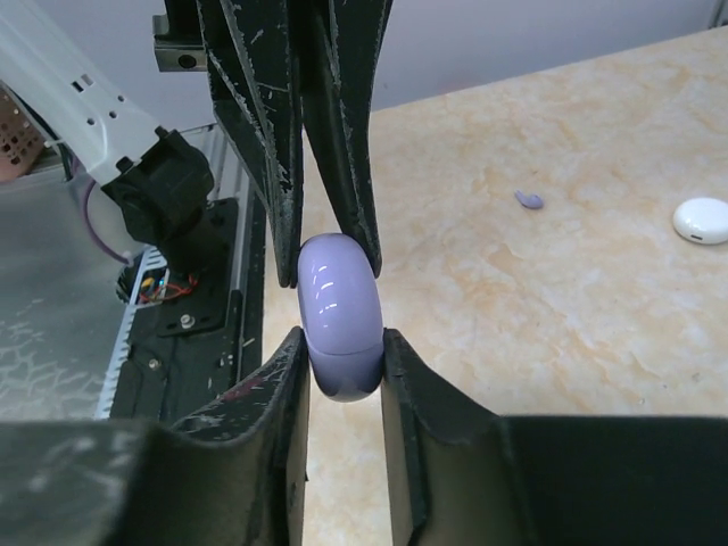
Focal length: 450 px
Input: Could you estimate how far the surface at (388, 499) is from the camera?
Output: About 31.5 cm from the camera.
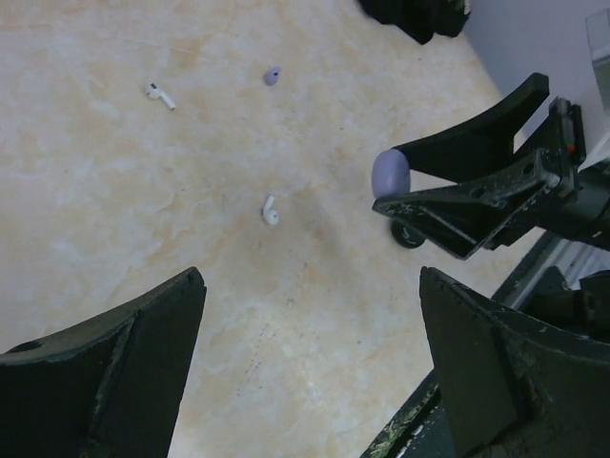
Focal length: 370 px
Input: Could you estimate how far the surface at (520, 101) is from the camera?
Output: About 24.4 cm from the camera.
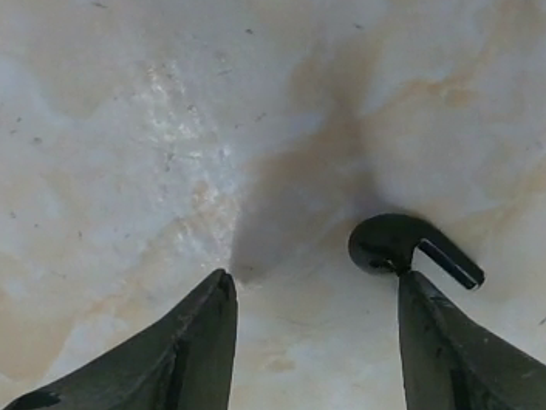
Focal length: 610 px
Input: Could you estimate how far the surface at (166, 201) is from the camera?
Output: About 15.1 cm from the camera.
